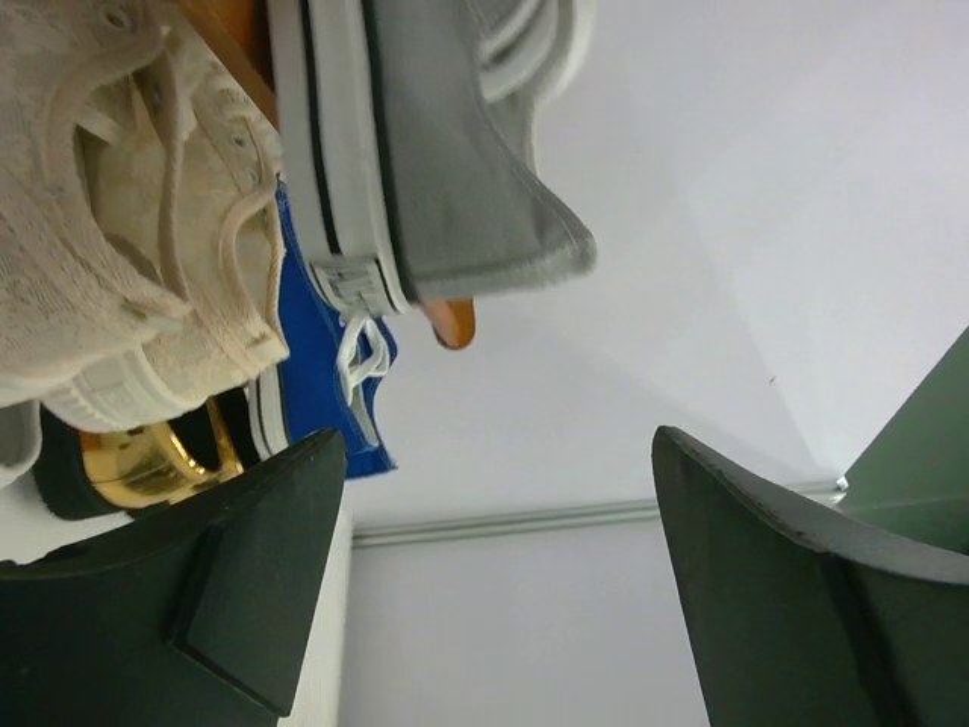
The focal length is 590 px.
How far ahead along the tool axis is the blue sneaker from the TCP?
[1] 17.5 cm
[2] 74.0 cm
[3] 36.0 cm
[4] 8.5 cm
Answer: 1
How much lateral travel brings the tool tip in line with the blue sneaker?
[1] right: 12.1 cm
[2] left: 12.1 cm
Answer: 2
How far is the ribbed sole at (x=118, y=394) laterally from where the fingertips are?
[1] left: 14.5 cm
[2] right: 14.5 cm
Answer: 1
